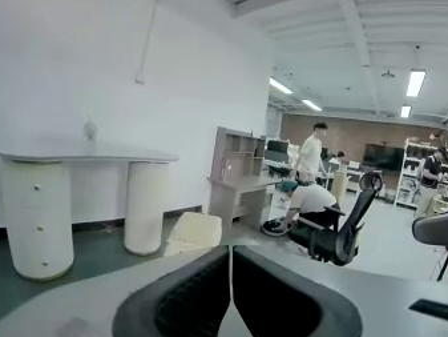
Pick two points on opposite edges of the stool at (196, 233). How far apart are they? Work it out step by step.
True size ≈ 27.1 cm
Endpoints: (170, 233), (221, 233)
Size in pixels = 221 - 170 = 51 px
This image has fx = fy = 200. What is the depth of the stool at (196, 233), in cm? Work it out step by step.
Depth = focal length × true size / size in pixels = 200 × 27.1 / 51 = 106.3 cm
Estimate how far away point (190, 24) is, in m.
1.77
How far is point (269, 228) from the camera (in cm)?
245.8
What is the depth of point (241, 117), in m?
2.53
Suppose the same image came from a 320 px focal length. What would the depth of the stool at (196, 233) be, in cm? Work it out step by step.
Depth = focal length × true size / size in pixels = 320 × 27.1 / 51 = 170.0 cm
